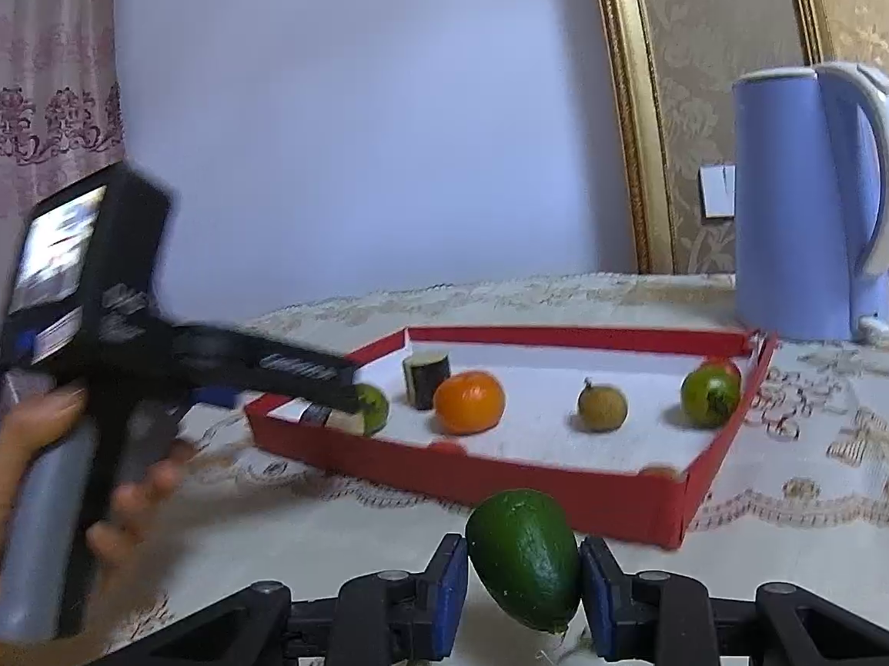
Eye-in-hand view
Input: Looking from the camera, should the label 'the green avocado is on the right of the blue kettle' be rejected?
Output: yes
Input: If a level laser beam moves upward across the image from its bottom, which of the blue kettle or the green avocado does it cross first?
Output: the green avocado
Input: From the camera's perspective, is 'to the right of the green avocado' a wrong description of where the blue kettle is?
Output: no
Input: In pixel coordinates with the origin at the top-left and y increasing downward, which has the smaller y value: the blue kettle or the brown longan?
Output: the blue kettle
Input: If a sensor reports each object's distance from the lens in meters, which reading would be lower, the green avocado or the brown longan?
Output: the green avocado
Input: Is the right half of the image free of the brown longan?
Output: no
